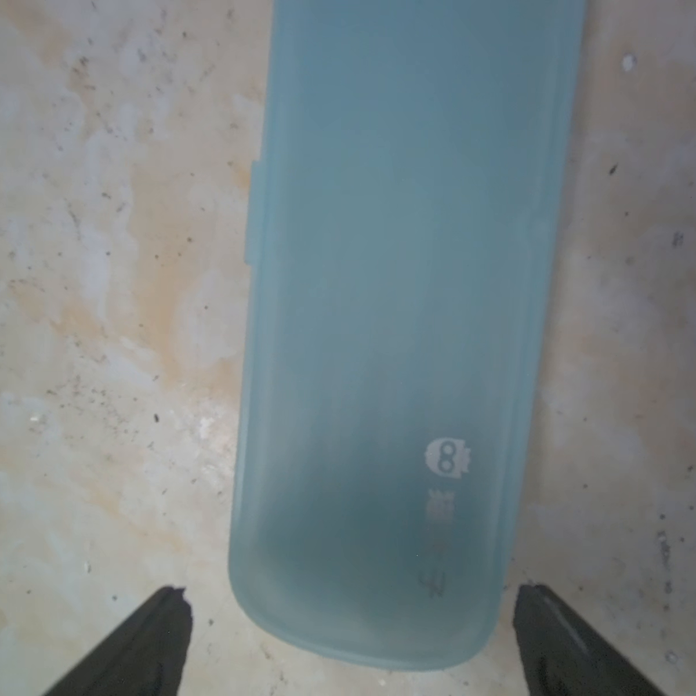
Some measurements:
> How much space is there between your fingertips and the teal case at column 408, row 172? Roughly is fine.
Approx. 4 inches.
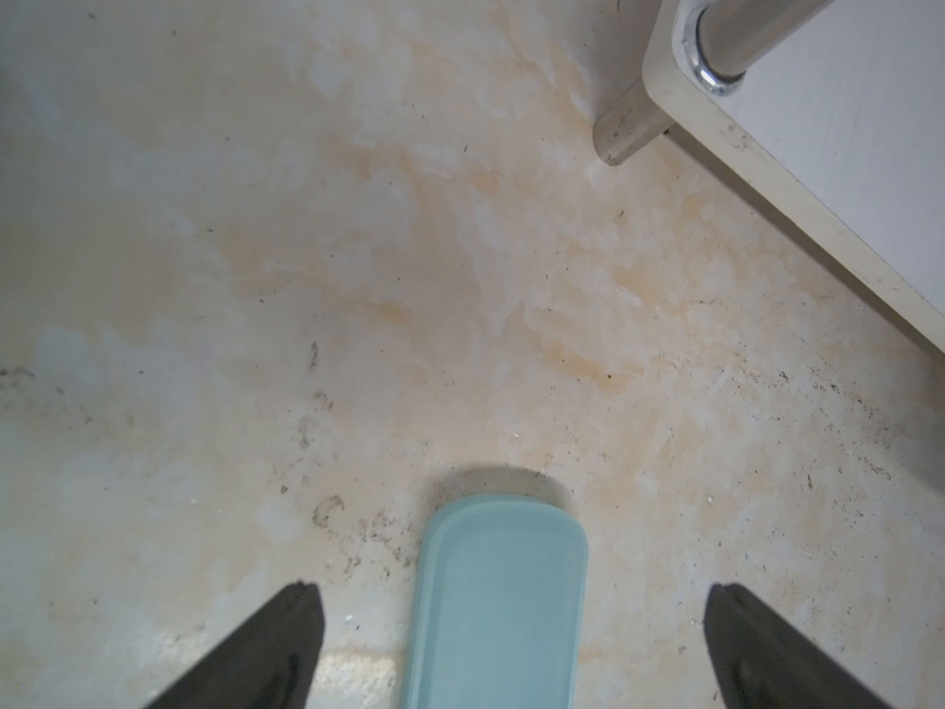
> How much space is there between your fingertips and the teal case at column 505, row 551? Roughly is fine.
Approx. 3 inches.
